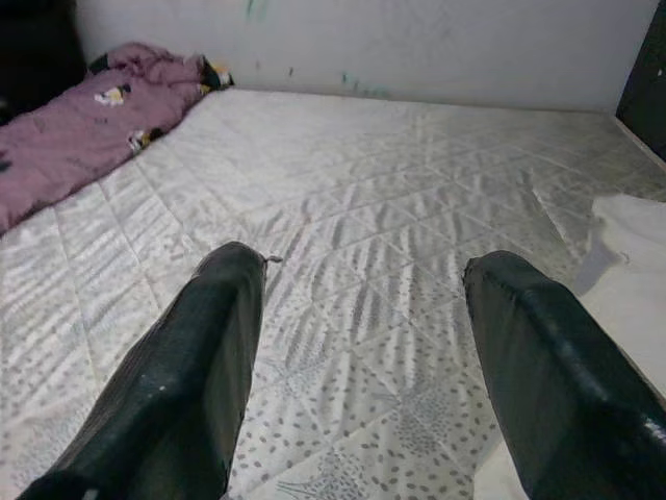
The distance from the camera to point (522, 242) is 76.1cm.
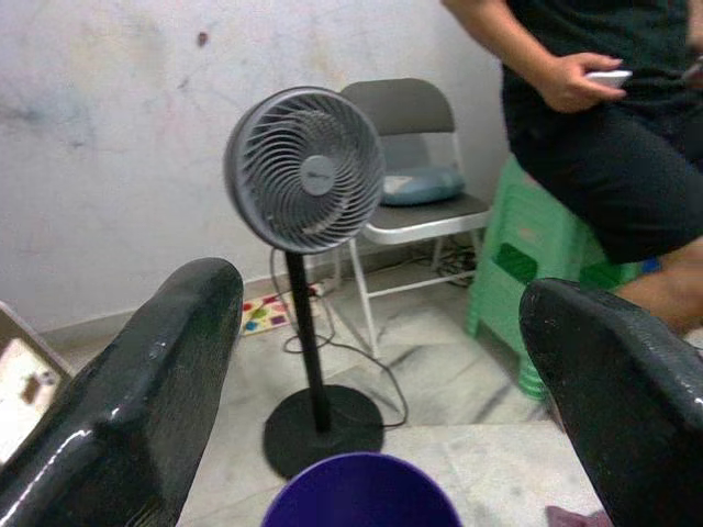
The distance from the camera to point (478, 284) is 125.0cm.
